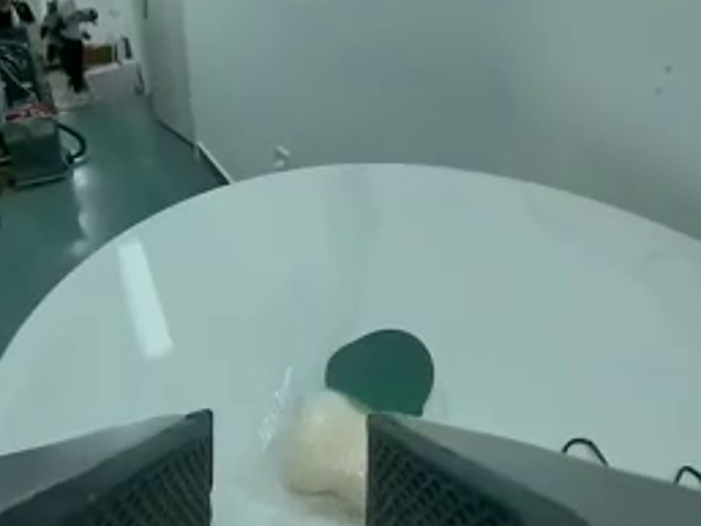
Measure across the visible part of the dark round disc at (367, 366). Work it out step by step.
Physical span ≈ 5.8 cm
Edge pixels: (330, 359), (431, 379)
Apparent span = √((431 - 330)² + (379 - 359)²) = 103 px
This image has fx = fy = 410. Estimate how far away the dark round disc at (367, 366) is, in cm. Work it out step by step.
Distance from the camera = focal length · physical span / apparent span = 410 · 5.8 / 103 = 23.1 cm
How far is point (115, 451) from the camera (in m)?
0.072
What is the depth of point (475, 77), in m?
0.602
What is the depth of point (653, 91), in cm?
36.7
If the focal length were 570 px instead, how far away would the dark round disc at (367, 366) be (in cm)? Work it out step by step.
Distance from the camera = focal length · physical span / apparent span = 570 · 5.8 / 103 = 32.1 cm
